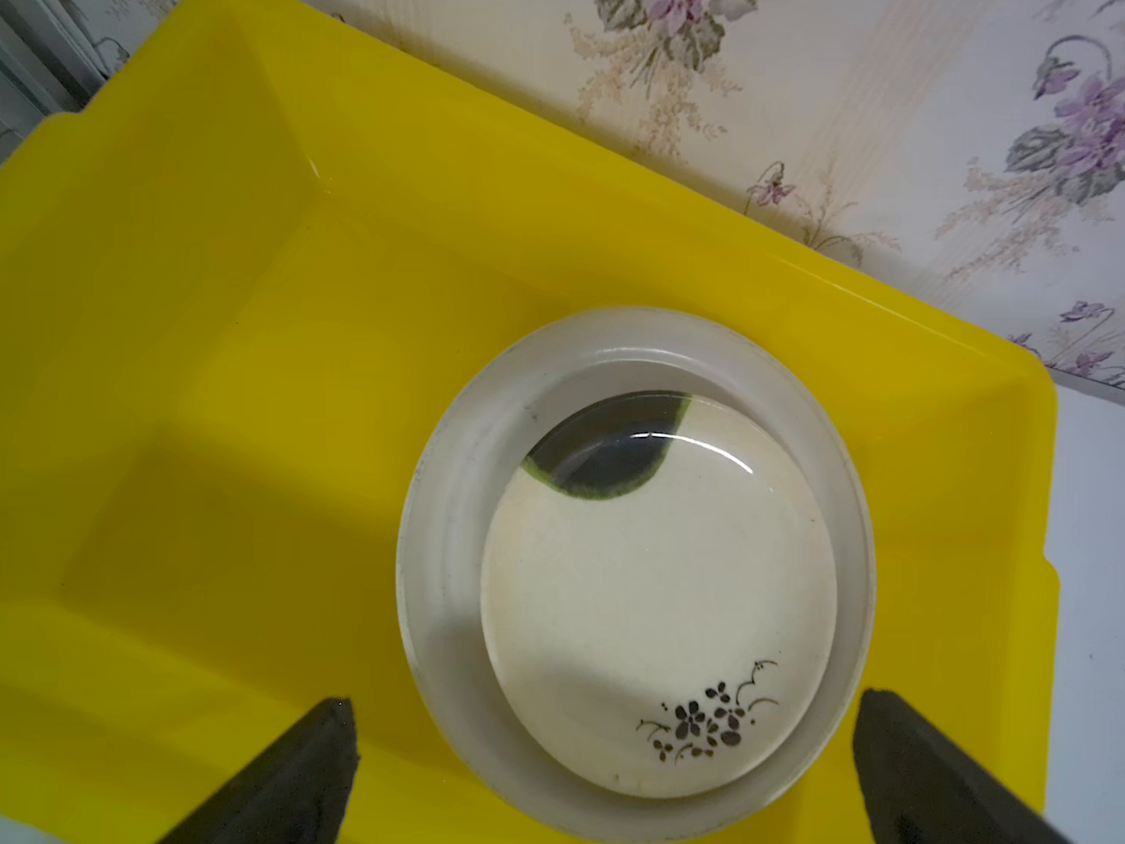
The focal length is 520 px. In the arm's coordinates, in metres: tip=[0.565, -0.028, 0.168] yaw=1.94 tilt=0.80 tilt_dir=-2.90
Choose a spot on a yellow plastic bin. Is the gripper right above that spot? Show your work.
Yellow plastic bin: at (194, 327)
Going straight down, the gripper lands at: (567, 670)
Gap right in the picture ≈ -0.170 m
Gap up in the picture ≈ 0.137 m
Picture right, in the arm's axes = (cos(yaw), sin(yaw)) = (cos(1.94), sin(1.94)) = (-0.361, 0.933)
Picture up, in the arm's axes = (-sin(yaw), cos(yaw)) = (-0.933, -0.361)
Move = gap right × picture right + gap up × picture up = -0.170 × (-0.361, 0.933) + 0.137 × (-0.933, -0.361) = (-0.066, -0.208) m
New position = tip + move = (0.565, -0.028) + (-0.066, -0.208) = (0.499, -0.236) m
Distance to move = √((-0.066)² + (-0.208)²) = 0.218 m
Lined up (within 0.02 m)? 0.218 ≥ 0.02, so no
